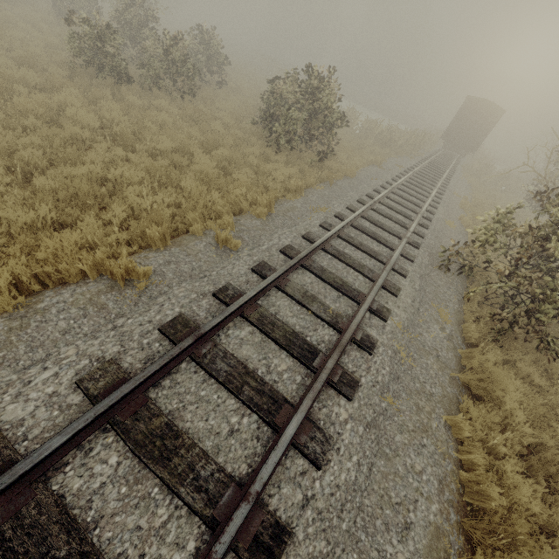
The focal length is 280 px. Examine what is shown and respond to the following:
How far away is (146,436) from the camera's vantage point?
2666mm

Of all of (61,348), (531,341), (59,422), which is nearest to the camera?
(59,422)

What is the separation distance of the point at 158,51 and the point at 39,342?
1406 centimetres

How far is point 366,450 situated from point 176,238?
197 inches

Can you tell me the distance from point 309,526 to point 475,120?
32.7 m

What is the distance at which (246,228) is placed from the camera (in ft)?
20.9

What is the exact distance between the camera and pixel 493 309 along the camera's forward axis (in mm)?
7320

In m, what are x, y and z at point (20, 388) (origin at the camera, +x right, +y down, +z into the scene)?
(-2.51, 1.05, 2.71)

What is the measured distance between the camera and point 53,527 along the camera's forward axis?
2070 millimetres

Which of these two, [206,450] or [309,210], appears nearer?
[206,450]

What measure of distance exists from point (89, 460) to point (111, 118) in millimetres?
10016

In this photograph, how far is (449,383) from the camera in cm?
488

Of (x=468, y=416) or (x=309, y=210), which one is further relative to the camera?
(x=309, y=210)

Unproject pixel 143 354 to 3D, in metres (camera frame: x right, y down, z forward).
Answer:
(-1.61, 0.88, 3.31)

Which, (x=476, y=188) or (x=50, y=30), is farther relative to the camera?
(x=476, y=188)

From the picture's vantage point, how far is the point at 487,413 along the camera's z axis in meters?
4.76

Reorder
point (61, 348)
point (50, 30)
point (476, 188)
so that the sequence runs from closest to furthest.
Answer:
point (61, 348) → point (50, 30) → point (476, 188)

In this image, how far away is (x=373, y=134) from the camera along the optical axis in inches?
832

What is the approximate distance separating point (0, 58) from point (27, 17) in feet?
37.6

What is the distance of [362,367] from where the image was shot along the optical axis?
4.22 meters

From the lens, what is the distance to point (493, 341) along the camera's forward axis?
662 centimetres

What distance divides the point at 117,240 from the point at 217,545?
4774 mm

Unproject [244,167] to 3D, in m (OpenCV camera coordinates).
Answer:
(-1.19, -3.76, 9.37)
